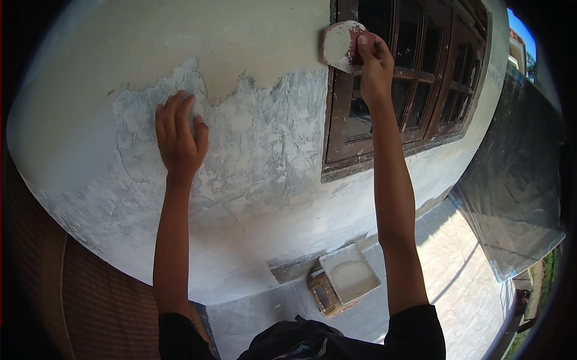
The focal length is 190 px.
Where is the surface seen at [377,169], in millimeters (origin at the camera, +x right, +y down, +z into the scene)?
(158, -26, 298)

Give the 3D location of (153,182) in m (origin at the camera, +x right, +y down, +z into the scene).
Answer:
(-0.283, -0.005, 0.313)

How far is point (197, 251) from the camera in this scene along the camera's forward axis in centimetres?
55.9

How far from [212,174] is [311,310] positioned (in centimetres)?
131.1

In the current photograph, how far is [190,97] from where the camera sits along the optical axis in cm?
23.1

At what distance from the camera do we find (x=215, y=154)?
33.6cm

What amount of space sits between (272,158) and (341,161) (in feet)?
0.781

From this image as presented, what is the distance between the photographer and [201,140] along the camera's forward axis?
0.273 m

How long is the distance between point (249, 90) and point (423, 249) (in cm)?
201.5

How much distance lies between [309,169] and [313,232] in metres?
0.389

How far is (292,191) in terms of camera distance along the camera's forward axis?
0.492 m

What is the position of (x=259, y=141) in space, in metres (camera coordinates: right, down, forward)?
(-0.056, -0.085, 0.353)

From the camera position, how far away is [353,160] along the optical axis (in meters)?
0.544

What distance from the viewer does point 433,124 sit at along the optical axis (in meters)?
0.574

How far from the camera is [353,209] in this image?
728 millimetres

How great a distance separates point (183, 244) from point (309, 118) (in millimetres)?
349

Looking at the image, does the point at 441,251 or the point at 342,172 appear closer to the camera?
the point at 342,172

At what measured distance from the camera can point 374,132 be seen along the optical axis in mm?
287

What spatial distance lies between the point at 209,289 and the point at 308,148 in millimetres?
1036
